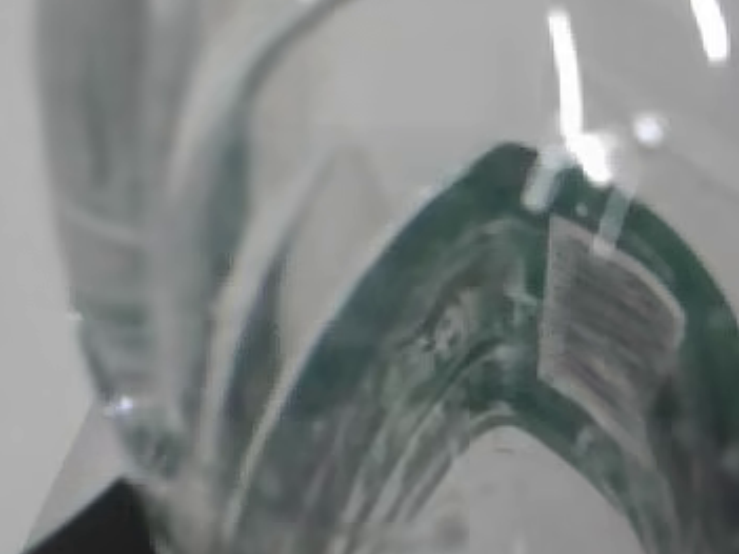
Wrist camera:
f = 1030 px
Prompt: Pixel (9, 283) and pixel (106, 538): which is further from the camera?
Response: It would be pixel (9, 283).

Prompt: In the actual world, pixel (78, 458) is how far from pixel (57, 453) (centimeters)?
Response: My estimate is 1.0 cm.

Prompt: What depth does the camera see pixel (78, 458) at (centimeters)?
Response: Approximately 48.5 cm.

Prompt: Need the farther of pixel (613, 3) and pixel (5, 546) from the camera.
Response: That's pixel (5, 546).

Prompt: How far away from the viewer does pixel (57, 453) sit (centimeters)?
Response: It's roughly 48.8 cm from the lens.

